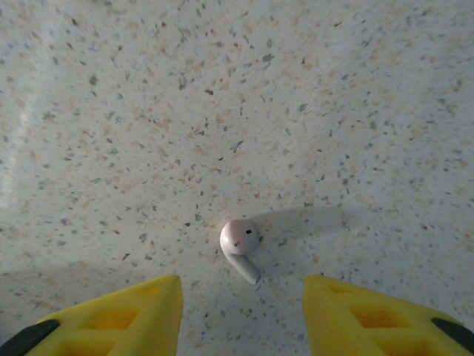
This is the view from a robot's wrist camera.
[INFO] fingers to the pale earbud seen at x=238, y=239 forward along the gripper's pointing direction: 1.5 in
